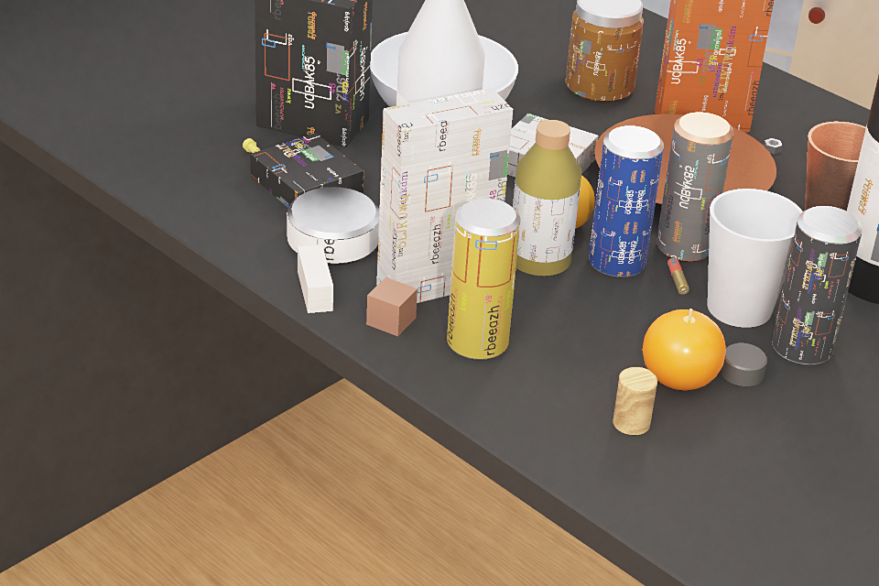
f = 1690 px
Input: Depth-wise, the block at pixel [315, 278] or the jar at pixel [604, 48]: which comes first?
Output: the block
Input: Not the pixel distance, the real one: how far is the cylinder at pixel [743, 364] from the nut at pixel [773, 146]?
Output: 0.39 m
Input: Which is farther away in this picture, the nut at pixel [773, 146] or the spot at pixel [567, 367]?
Output: the nut at pixel [773, 146]
Input: Is distance camera to the cylinder at pixel [743, 364] smaller than 0.7 m? True or false?
Output: false
Input: What depth would a depth sensor at the camera report for the spot at pixel [353, 268]?
Output: 1.53 m
Input: whether the spot at pixel [495, 287] is farther from the viewer than the spot at pixel [244, 6]
True or false?
Output: false
Input: Estimate the camera's range to the spot at pixel [274, 536].
Output: 2.45 m
Input: distance from camera to the spot at pixel [591, 119]?
Output: 1.77 m
